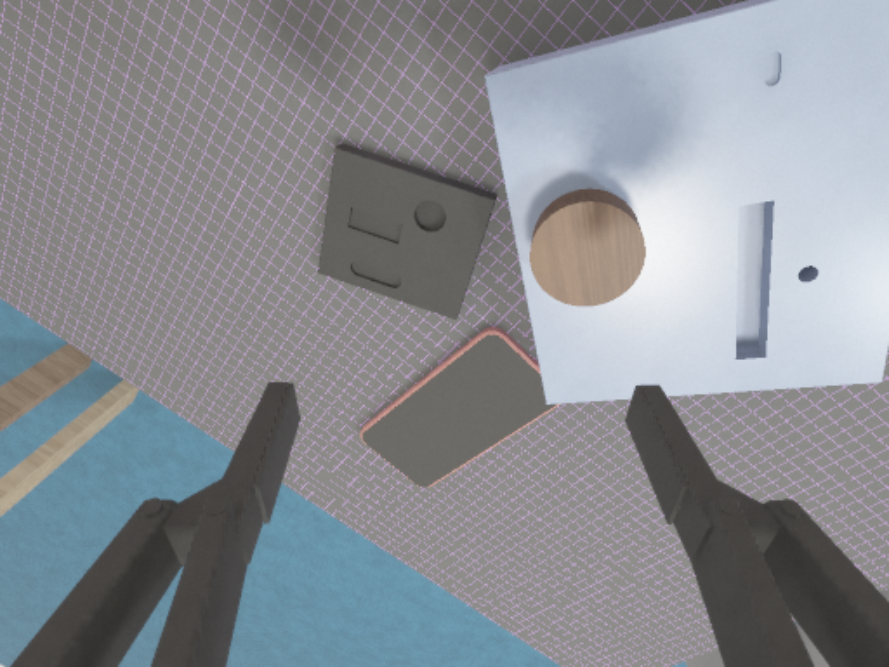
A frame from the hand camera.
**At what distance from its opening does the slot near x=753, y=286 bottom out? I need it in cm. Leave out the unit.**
1.3

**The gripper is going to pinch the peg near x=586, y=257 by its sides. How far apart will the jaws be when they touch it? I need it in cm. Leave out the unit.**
5.1

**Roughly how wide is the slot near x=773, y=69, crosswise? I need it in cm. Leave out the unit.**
0.6

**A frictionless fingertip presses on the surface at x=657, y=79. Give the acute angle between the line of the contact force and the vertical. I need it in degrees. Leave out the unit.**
0

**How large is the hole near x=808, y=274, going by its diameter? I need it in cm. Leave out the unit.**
0.8

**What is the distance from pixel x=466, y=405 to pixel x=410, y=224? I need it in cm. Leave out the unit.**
14.0

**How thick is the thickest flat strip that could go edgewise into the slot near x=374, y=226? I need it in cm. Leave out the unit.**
1.3

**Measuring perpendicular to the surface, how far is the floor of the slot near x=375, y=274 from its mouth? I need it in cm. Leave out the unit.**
0.3

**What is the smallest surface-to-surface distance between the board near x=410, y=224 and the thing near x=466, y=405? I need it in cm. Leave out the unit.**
2.0

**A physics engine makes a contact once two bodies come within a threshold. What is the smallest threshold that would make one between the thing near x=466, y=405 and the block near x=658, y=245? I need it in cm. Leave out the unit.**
0.9

